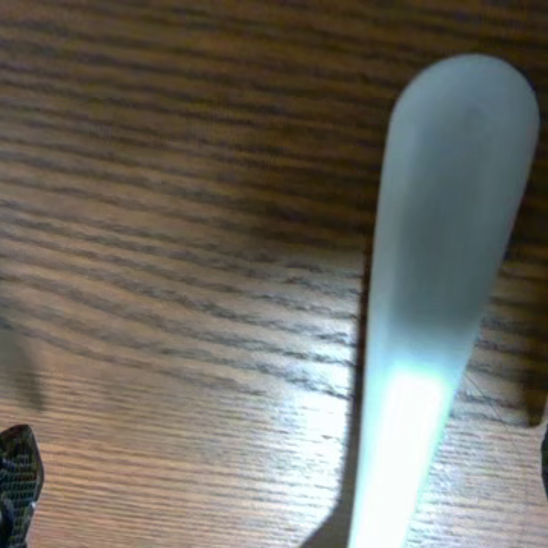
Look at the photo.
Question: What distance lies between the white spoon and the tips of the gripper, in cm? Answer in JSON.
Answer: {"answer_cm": 6.6}

